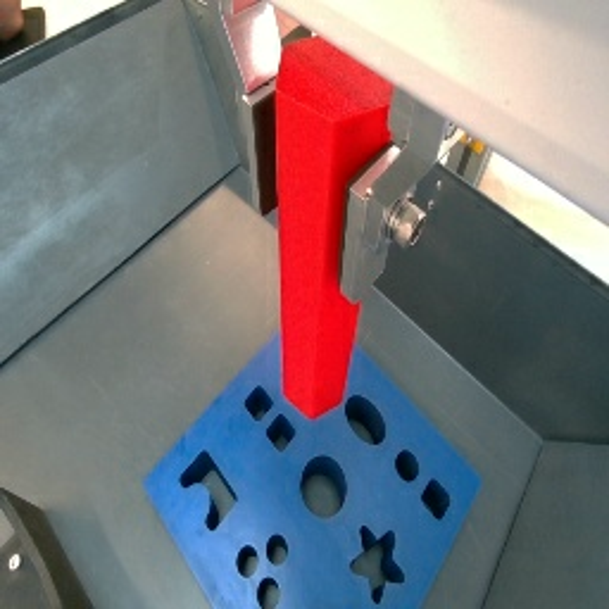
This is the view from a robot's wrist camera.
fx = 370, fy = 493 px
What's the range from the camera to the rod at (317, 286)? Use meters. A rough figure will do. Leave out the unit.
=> 0.15
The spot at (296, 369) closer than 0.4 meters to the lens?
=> Yes.
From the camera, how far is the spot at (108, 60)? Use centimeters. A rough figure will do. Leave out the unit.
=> 48
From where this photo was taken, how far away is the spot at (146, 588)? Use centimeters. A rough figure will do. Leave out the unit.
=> 35
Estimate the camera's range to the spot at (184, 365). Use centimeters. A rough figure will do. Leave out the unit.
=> 45
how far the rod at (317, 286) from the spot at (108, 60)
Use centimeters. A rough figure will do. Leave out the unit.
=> 48
